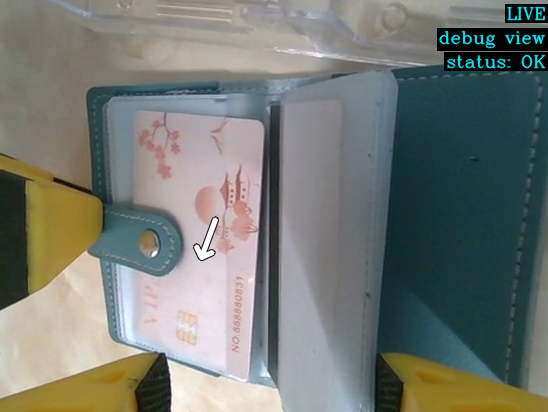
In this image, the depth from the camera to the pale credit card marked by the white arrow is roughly 15.4 cm.
